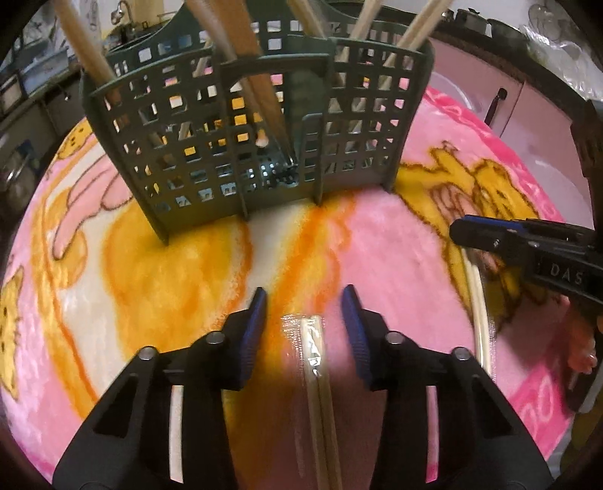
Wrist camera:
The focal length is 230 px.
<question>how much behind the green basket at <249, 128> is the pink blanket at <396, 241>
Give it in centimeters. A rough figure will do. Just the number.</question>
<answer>4</answer>
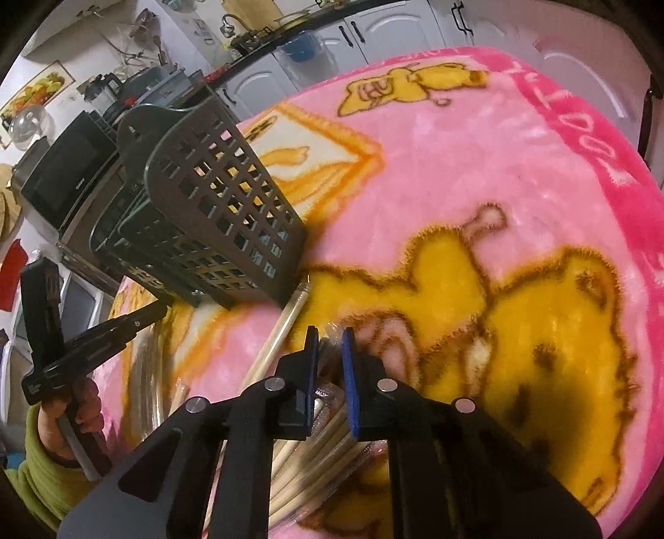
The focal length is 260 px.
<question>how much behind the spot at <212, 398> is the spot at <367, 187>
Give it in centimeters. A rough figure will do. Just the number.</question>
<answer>3</answer>
